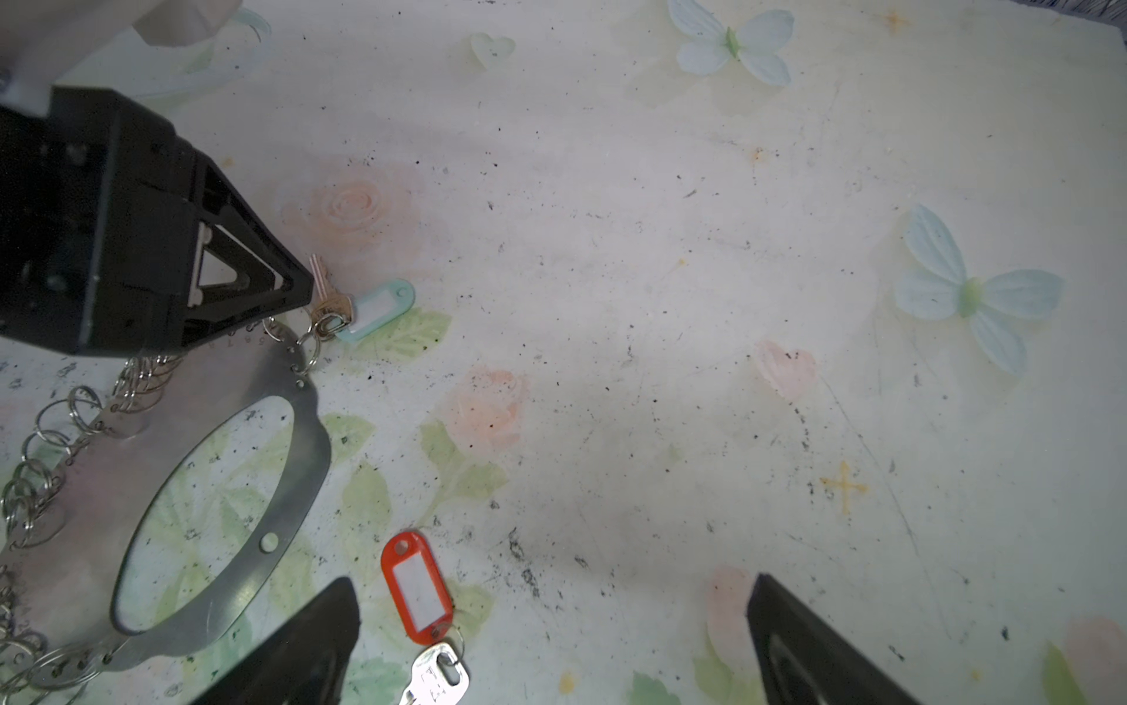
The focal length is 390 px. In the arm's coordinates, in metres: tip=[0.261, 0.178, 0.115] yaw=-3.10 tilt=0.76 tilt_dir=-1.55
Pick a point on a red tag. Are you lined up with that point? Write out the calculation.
Red tag: at (417, 586)
Spot straight below the gripper: (542, 548)
Offset right in the image ≈ -0.059 m
Offset up in the image ≈ -0.015 m
Image right, in the arm's axes = (cos(yaw), sin(yaw)) = (cos(-3.10), sin(-3.10)) = (-0.999, -0.042)
Image up, in the arm's axes = (-sin(yaw), cos(yaw)) = (0.042, -0.999)
Move = offset right × image right + offset up × image up = -0.059 × (-0.999, -0.042) + (-0.015) × (0.042, -0.999) = (0.058, 0.017) m
Target = tip + move = (0.261, 0.178) + (0.058, 0.017) = (0.319, 0.195) m
Length of the move = √(0.058² + 0.017²) = 0.060 m
Lined up (within 0.02 m)? 0.060 ≥ 0.02, so no
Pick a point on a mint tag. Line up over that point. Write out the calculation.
Mint tag: at (377, 309)
Spot straight below the gripper: (542, 548)
Offset right in the image ≈ -0.097 m
Offset up in the image ≈ 0.122 m
Image right, in the arm's axes = (cos(yaw), sin(yaw)) = (cos(-3.10), sin(-3.10)) = (-0.999, -0.042)
Image up, in the arm's axes = (-sin(yaw), cos(yaw)) = (0.042, -0.999)
Move = offset right × image right + offset up × image up = -0.097 × (-0.999, -0.042) + 0.122 × (0.042, -0.999) = (0.102, -0.118) m
Target = tip + move = (0.261, 0.178) + (0.102, -0.118) = (0.363, 0.060) m
Length of the move = √(0.102² + (-0.118)²) = 0.156 m
Already lined up (within 0.02 m)? 0.156 ≥ 0.02, so no
